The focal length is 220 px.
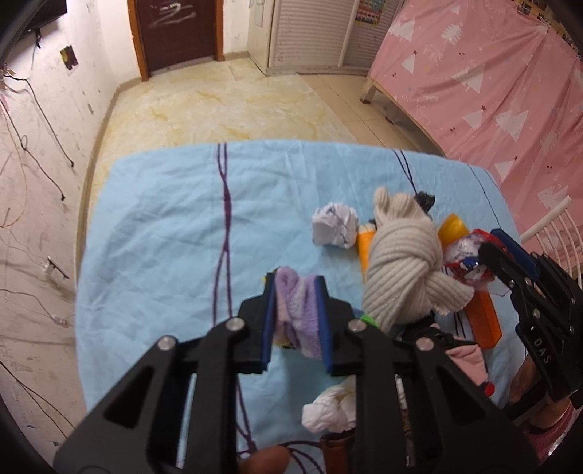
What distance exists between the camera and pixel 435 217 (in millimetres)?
217

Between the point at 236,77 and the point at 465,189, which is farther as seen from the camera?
the point at 236,77

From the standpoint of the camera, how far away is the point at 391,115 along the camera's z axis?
1.569 m

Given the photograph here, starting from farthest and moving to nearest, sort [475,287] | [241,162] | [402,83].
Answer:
[402,83], [241,162], [475,287]

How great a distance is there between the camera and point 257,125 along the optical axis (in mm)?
1335

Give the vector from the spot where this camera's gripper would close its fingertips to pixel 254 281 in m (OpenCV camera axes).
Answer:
(-0.030, 0.003, 0.030)

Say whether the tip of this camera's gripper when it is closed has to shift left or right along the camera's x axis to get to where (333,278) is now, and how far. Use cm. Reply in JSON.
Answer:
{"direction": "right", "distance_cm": 3.0}

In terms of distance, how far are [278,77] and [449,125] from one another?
4.814 feet

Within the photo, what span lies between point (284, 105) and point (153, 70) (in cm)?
158.5

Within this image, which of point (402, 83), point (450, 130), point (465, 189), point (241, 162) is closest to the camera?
point (241, 162)

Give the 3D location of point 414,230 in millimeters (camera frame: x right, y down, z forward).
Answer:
(77, 0, 130)

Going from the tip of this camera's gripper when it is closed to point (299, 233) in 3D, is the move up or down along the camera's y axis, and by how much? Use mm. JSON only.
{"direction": "up", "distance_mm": 33}

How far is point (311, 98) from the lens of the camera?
5.150ft

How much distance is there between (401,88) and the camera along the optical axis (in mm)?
1245

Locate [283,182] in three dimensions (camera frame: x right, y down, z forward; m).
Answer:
(-0.011, -0.044, 0.203)

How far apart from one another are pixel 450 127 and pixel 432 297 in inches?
56.65

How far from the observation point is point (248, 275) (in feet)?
0.532

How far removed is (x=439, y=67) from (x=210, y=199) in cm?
159.0

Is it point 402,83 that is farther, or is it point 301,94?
point 301,94

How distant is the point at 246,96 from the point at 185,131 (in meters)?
0.559

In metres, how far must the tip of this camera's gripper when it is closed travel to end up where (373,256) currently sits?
0.054

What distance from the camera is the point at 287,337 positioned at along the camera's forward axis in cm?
10.1

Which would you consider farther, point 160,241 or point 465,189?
point 465,189

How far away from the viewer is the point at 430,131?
1183mm

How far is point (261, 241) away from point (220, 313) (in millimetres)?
64

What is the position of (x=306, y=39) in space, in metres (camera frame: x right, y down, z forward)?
(0.103, -1.667, 1.436)

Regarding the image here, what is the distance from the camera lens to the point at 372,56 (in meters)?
1.796
